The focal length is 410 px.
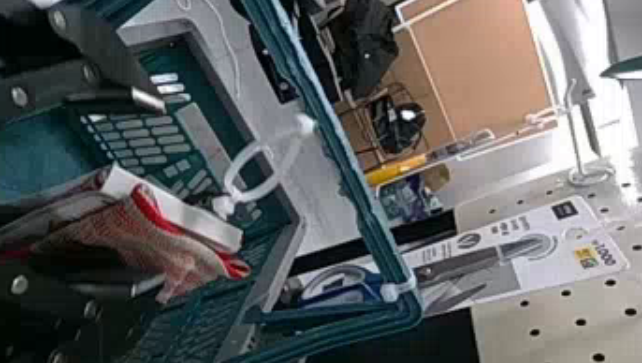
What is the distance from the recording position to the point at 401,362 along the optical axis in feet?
1.42

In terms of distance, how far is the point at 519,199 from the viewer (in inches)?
16.46

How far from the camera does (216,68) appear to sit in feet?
1.08

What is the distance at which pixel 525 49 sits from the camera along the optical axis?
9.657ft

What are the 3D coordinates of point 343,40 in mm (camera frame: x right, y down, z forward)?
(153, -946, 2731)

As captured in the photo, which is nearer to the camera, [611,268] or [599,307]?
[611,268]

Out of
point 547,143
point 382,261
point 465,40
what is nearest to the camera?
point 382,261

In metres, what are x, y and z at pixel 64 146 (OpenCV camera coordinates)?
(-0.220, -0.030, 0.355)

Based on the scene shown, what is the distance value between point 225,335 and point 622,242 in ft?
0.98

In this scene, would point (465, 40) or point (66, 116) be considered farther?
point (465, 40)

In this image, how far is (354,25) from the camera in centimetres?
269.8

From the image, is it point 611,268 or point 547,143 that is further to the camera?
point 547,143

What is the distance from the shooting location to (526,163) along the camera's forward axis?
3754mm

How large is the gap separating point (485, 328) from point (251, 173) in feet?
0.74

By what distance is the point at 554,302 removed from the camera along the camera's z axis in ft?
0.92

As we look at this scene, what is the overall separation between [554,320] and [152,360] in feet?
0.90

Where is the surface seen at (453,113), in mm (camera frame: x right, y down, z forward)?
(1055, -541, 3197)

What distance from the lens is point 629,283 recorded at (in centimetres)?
26.5

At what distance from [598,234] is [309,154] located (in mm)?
2537

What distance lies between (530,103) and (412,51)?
39.43 inches

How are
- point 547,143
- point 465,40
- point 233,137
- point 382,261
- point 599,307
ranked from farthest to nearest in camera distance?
1. point 547,143
2. point 465,40
3. point 233,137
4. point 599,307
5. point 382,261

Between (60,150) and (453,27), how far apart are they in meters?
3.09

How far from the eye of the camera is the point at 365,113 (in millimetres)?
3080
